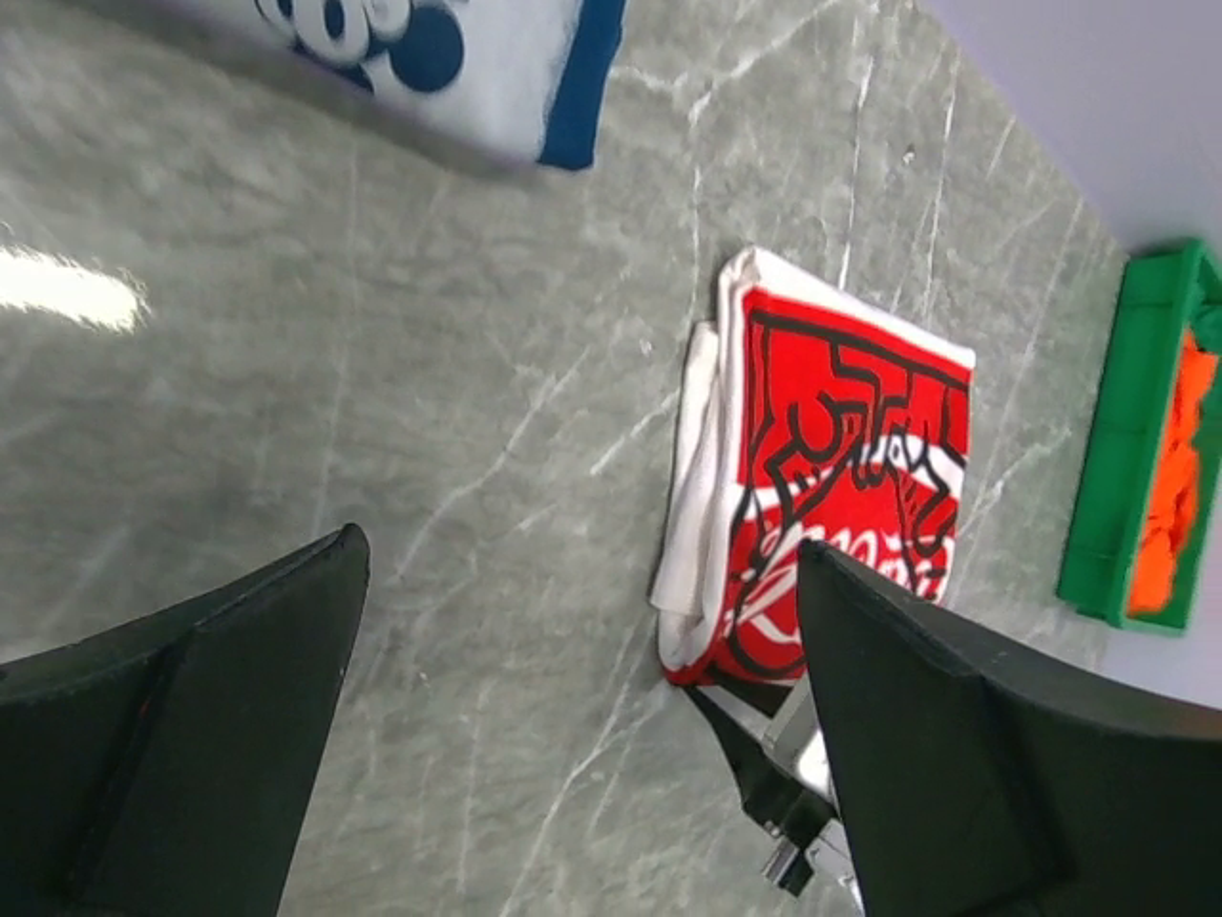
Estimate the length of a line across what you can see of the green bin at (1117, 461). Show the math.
Real span ~ 36.4 cm
Opposite edges: (1118, 628), (1198, 240)
Span in the image = sqrt((1198 - 1118)**2 + (628 - 240)**2) = 396 px
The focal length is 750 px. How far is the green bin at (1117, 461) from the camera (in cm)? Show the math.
Distance from the camera = focal length * real span / span in the image = 750 * 36.4 / 396 = 68.9 cm
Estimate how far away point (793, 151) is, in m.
0.410
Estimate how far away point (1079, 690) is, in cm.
7.8
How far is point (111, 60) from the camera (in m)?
0.218
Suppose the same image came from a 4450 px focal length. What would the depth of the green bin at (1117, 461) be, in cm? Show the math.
Distance from the camera = focal length * real span / span in the image = 4450 * 36.4 / 396 = 409.0 cm
